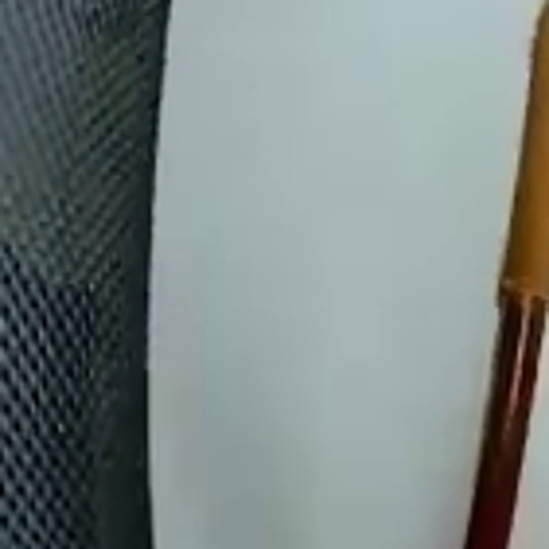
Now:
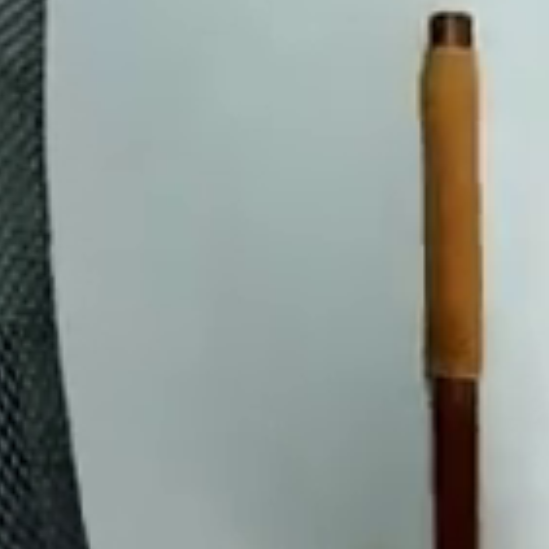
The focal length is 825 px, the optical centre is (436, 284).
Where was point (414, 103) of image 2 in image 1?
[528, 48]
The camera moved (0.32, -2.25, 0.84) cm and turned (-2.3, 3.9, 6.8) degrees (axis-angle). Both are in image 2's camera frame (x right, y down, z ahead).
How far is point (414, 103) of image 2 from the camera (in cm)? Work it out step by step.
In image 1: (528, 48)
Lens distortion: too large to triangulate
Depth ≈ 13.9 cm
